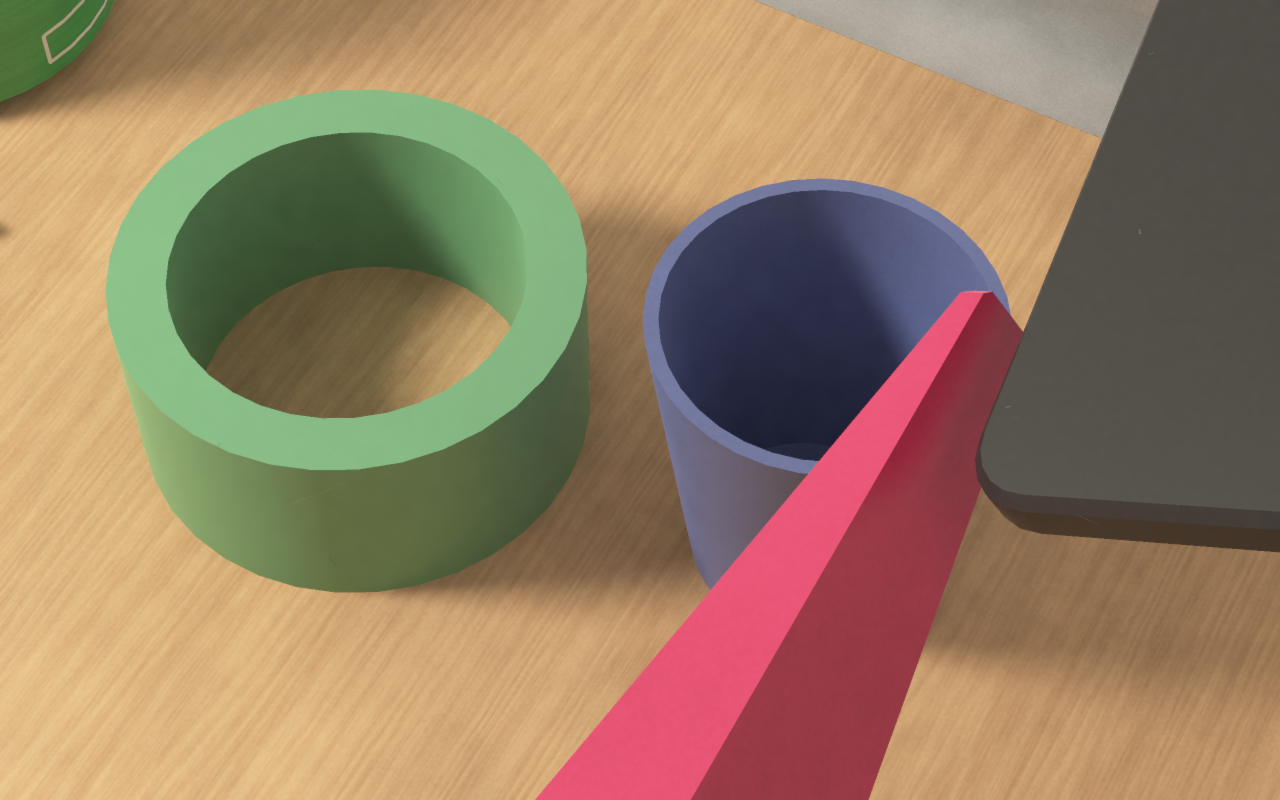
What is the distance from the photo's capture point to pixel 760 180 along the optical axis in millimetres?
608

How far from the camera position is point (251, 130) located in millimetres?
553

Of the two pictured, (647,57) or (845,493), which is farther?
(647,57)

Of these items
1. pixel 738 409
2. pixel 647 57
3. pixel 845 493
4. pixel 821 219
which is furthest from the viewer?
pixel 647 57

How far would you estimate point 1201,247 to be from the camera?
0.31 metres

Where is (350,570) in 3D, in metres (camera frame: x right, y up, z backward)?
(-0.061, -0.036, -0.534)

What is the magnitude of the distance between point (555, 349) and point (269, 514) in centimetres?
6.8

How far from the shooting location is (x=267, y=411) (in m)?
0.51

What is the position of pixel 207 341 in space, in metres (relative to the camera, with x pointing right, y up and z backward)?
(-0.098, 0.013, -0.571)

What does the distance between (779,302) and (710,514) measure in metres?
0.05

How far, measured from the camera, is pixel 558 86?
0.62 meters

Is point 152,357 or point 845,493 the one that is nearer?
point 845,493

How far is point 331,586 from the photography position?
0.54 metres

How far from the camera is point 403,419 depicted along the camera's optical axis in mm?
509

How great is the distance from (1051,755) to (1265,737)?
0.04 m

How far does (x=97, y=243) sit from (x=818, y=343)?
0.18 meters

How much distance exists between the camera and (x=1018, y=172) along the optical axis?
0.61 metres

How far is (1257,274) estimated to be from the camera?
30.2 cm

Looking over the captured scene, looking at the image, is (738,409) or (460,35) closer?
(738,409)

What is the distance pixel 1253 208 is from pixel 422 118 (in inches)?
10.94

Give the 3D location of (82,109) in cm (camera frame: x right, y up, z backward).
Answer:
(-13.7, 7.1, -62.0)

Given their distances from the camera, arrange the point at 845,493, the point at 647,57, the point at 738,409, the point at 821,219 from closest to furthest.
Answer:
1. the point at 845,493
2. the point at 821,219
3. the point at 738,409
4. the point at 647,57

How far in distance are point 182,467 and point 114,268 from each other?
0.04 meters
